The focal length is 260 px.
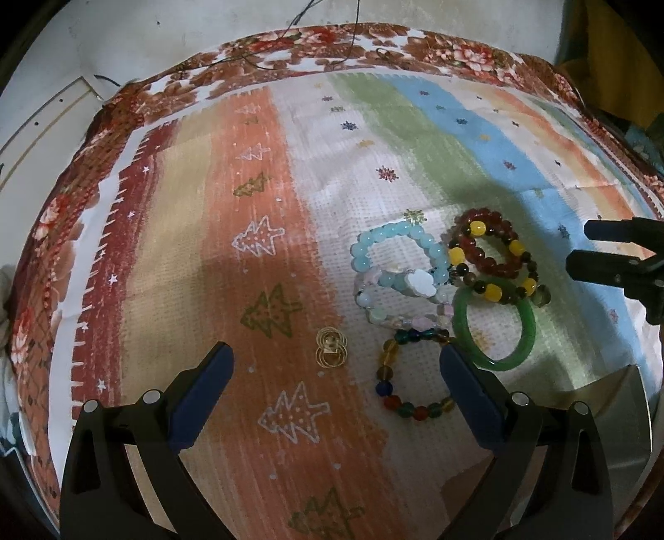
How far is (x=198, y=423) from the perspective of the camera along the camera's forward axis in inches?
2.62

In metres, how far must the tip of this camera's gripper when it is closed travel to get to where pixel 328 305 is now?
0.042

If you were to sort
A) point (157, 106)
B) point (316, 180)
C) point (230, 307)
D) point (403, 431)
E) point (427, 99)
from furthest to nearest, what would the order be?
point (157, 106) → point (427, 99) → point (316, 180) → point (230, 307) → point (403, 431)

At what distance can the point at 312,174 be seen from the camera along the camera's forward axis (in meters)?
0.237

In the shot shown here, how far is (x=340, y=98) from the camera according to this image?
34.2cm

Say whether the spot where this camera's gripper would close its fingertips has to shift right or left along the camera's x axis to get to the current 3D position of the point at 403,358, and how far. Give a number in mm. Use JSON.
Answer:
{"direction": "right", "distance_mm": 42}

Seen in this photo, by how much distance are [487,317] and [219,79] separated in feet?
2.289

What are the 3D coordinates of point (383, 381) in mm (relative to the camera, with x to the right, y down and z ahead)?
(28, 63, 140)

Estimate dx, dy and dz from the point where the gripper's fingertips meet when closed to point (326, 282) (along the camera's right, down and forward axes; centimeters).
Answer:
(-0.6, -2.9, 4.8)

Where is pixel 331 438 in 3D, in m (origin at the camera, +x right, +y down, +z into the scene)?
(-0.003, 0.093, 0.124)

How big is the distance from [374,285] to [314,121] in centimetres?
25.2

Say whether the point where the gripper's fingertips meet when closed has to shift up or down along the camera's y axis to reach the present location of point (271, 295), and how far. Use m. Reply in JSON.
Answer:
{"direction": "up", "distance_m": 0.020}

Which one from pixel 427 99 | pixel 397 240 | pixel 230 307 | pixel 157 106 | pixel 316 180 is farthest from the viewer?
pixel 157 106

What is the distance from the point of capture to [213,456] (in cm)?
11.4

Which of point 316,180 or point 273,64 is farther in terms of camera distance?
point 273,64

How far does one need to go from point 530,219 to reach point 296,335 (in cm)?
25.9

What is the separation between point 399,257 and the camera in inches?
7.42

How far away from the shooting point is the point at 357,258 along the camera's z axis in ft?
0.619

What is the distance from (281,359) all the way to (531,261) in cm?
20.9

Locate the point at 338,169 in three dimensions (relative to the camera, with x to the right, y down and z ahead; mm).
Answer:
(2, -105, 241)

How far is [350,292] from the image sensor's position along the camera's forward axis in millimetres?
175

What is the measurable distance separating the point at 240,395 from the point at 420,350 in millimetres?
117

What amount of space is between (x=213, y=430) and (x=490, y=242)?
0.848 feet

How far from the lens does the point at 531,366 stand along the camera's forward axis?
14.1 cm

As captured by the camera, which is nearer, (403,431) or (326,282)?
(403,431)

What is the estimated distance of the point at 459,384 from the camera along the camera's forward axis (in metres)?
0.086

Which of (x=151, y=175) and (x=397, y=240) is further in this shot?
(x=151, y=175)
